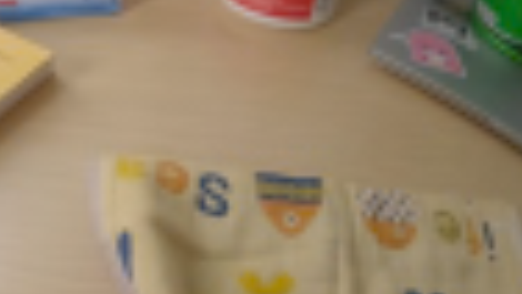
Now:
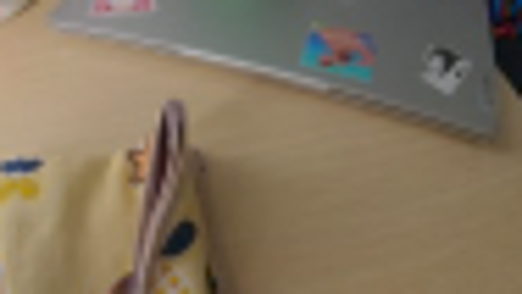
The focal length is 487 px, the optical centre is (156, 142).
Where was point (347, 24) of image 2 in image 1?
out of view
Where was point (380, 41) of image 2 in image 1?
out of view
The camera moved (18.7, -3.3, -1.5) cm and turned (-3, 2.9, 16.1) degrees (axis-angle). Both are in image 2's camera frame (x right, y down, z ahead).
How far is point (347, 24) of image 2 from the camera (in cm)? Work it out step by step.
Same point in image 1: out of view, so can't triangulate
Estimated depth ≈ 29.5 cm
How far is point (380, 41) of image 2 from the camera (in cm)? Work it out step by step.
Same point in image 1: out of view, so can't triangulate
Estimated depth ≈ 28.2 cm
